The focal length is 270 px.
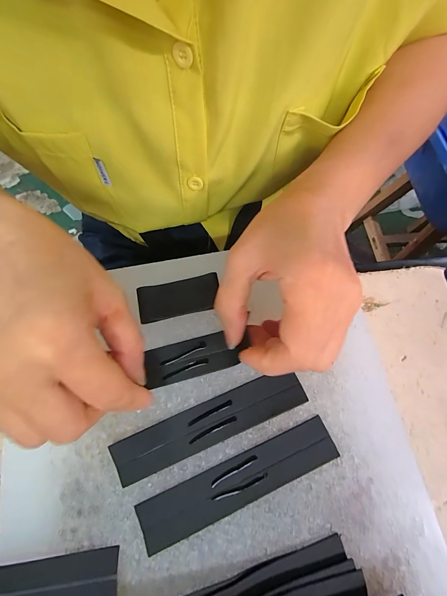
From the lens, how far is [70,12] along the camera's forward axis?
13.8cm

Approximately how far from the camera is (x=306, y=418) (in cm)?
17.8

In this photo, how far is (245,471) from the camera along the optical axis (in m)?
0.17

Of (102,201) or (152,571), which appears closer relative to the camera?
(152,571)

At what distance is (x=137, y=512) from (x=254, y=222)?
19.0cm

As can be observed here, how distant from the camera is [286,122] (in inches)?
7.65

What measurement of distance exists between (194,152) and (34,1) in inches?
4.10

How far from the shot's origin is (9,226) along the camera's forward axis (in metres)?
0.12

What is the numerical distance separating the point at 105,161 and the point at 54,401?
0.17 meters

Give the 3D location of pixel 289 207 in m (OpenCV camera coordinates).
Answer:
(0.040, -0.055, 0.164)

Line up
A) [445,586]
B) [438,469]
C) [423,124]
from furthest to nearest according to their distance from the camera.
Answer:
1. [423,124]
2. [438,469]
3. [445,586]

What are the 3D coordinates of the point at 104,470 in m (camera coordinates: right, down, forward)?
(-0.074, 0.107, 0.168)

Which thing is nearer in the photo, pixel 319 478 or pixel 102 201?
pixel 319 478

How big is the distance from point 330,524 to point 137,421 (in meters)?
0.13

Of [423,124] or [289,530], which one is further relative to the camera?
[423,124]

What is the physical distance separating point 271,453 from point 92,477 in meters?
0.11

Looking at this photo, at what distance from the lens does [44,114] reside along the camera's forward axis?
175 millimetres

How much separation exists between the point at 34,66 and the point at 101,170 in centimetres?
6.5

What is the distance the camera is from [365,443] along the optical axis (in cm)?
17.6

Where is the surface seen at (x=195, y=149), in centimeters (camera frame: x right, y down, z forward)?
(-2.0, -10.7, 19.5)

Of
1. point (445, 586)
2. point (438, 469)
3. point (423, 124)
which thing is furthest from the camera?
point (423, 124)

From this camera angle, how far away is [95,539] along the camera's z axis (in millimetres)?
158

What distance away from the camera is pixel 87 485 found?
0.17 metres
